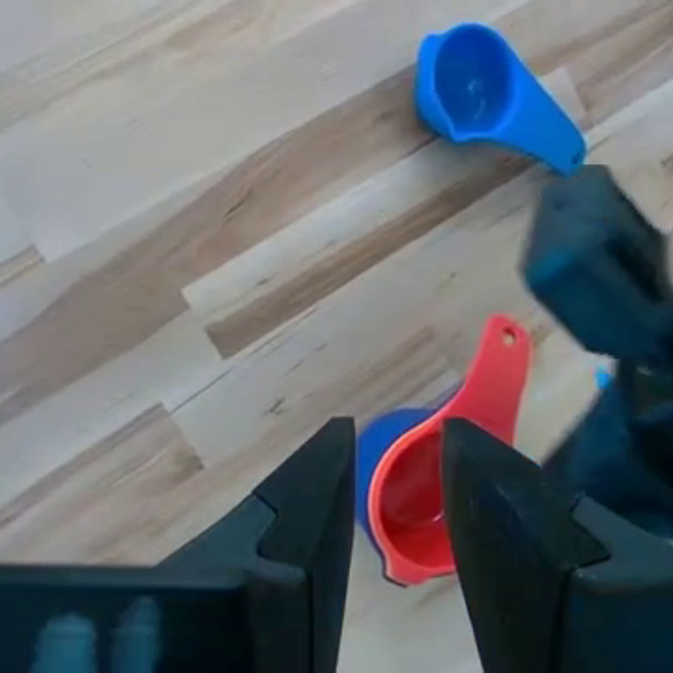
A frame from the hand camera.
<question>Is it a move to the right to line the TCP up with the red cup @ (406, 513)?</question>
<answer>Yep</answer>
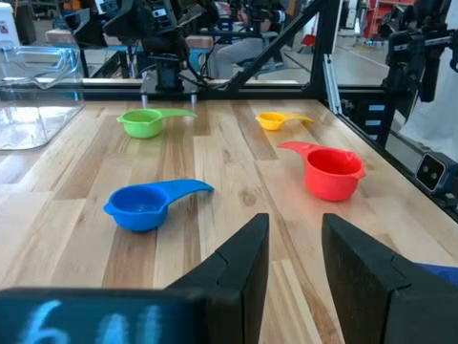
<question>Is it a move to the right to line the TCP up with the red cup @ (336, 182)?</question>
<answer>Yep</answer>
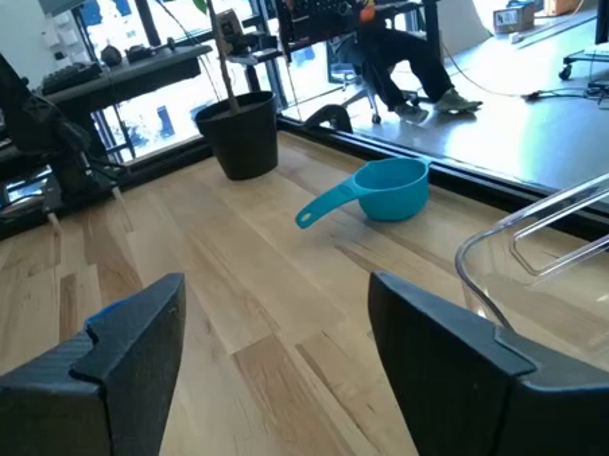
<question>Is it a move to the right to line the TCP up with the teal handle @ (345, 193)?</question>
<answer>Yep</answer>
